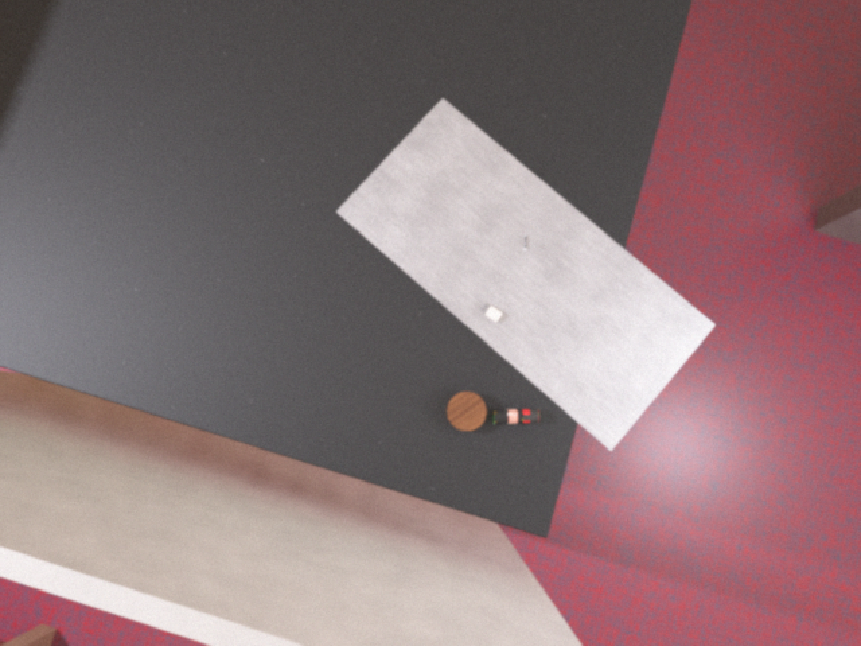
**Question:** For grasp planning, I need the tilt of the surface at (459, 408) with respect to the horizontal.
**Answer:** approx. 0°

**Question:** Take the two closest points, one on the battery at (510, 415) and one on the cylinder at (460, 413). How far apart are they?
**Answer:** approx. 1.2 cm

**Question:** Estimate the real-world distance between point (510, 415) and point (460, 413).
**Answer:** approx. 7.7 cm

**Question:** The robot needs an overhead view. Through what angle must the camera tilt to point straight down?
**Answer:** approx. 8°

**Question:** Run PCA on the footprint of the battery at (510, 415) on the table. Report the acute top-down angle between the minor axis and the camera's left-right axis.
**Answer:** approx. 87°

